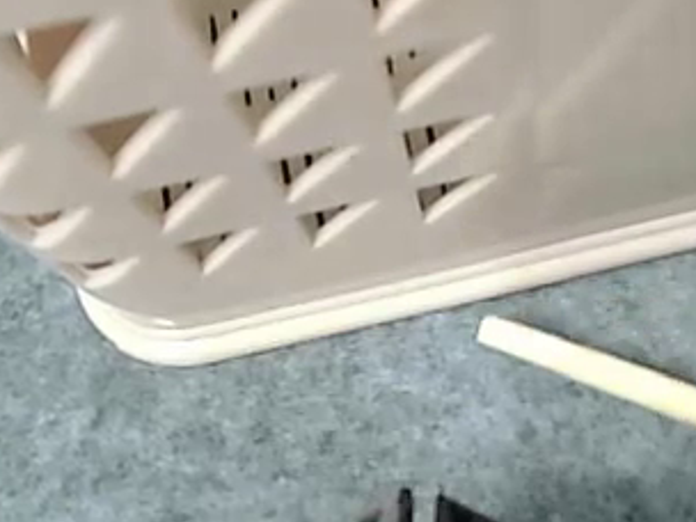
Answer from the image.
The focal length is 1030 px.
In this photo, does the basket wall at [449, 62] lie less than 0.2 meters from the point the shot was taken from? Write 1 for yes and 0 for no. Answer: 1
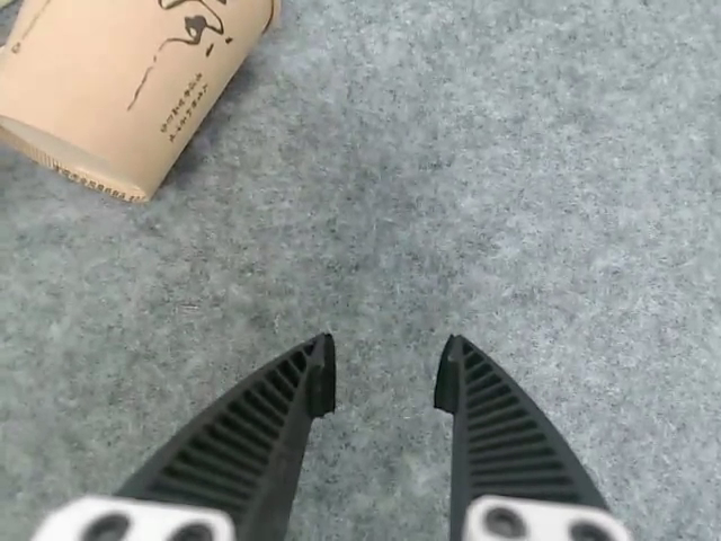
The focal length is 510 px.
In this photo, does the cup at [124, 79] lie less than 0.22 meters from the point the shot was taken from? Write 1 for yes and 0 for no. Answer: 1
